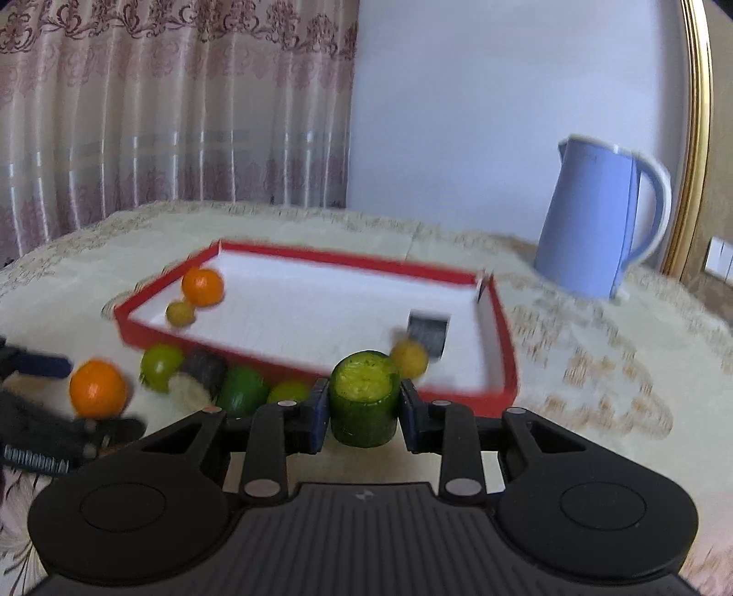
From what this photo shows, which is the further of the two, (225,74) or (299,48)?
(299,48)

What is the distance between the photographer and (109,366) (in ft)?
0.582

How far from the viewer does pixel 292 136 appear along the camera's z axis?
1.161 m

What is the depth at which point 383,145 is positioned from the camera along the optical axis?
1217mm

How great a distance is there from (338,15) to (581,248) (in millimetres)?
1302

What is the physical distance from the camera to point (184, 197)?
2.981 feet

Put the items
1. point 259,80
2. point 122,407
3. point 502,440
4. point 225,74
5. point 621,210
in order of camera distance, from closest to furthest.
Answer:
point 502,440
point 122,407
point 621,210
point 225,74
point 259,80

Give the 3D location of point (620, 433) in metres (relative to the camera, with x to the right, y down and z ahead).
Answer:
(0.198, 0.099, 0.197)

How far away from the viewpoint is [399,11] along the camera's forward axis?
94.4cm

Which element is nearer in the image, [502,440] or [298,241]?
[502,440]

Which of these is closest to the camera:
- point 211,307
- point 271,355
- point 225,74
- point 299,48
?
point 271,355

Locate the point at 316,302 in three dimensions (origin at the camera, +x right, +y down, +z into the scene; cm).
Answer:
(-4.6, -0.3, 33.5)

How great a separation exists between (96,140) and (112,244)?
446mm

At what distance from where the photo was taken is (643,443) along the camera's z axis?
0.608 feet

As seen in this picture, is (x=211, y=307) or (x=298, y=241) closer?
(x=211, y=307)

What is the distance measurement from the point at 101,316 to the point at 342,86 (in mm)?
1285

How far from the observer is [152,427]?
17.9 centimetres

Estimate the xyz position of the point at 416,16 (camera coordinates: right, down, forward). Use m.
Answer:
(0.192, -1.064, 0.922)

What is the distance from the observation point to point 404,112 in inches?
43.83

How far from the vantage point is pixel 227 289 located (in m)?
0.345

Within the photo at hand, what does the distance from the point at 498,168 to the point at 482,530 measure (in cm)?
115.3

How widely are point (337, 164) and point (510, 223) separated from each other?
73.4 centimetres

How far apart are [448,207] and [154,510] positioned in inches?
48.10
